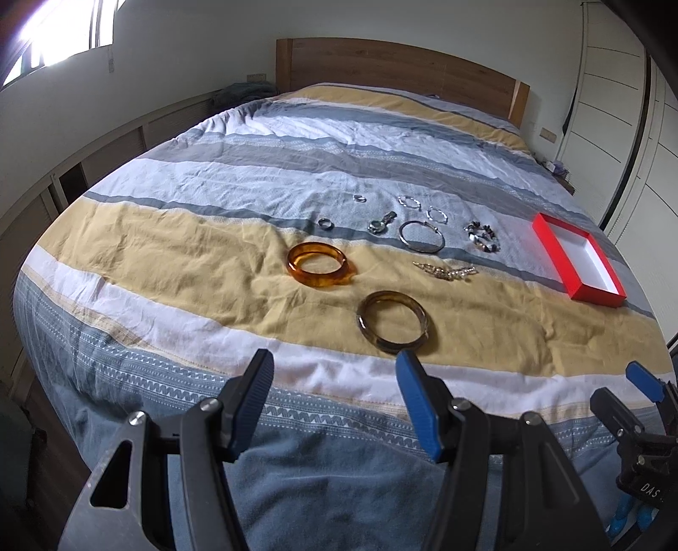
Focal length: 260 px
**Question:** I'd like the distance from the camera to the spot at pixel [281, 318]. Answer in centimetres. Number only.
**Answer:** 25.9

**Question:** Looking at this photo, is the spot at pixel [440, 93] or the spot at pixel [431, 313] farther from where the picture was taken?
**Answer:** spot at pixel [440, 93]

**Question:** The spot at pixel [220, 270] — depth, in centimetres? Number only.
**Answer:** 29.6

**Question:** How far does the spot at pixel [257, 309] lie from the point of view of this shot, in centimetres? Number only.
**Answer:** 26.5

